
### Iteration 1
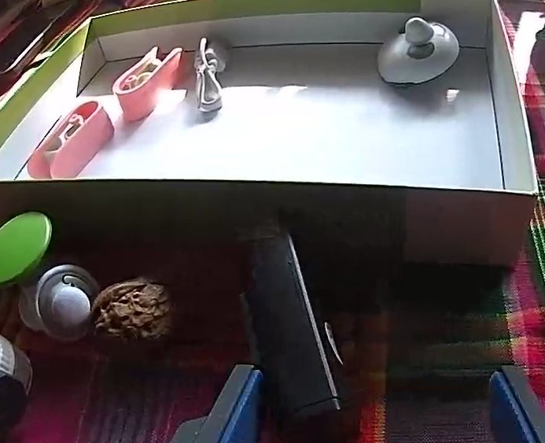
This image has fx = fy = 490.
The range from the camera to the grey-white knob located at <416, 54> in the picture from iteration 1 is 20.6cm.

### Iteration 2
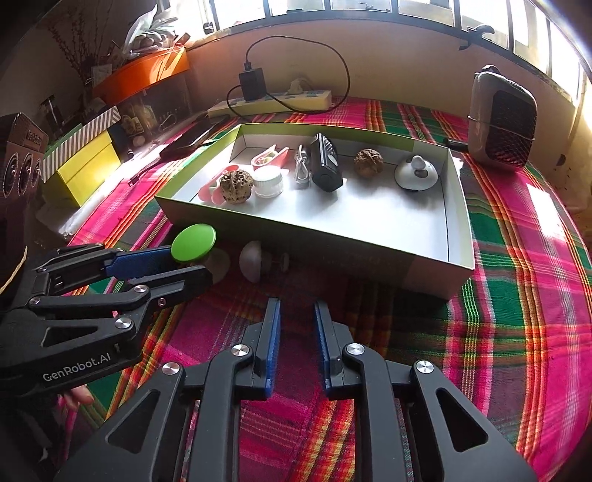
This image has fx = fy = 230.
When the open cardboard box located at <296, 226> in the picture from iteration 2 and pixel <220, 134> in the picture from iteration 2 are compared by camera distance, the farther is pixel <220, 134> in the picture from iteration 2.
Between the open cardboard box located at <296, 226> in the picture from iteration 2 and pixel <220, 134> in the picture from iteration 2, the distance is 30.5cm.
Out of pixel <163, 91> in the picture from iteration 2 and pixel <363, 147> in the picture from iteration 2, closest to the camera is pixel <363, 147> in the picture from iteration 2.
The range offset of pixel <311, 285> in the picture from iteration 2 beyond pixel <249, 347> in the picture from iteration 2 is 6.3cm.
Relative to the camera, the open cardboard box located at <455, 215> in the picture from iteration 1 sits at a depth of 13.2cm.
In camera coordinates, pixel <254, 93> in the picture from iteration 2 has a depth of 37.5cm.
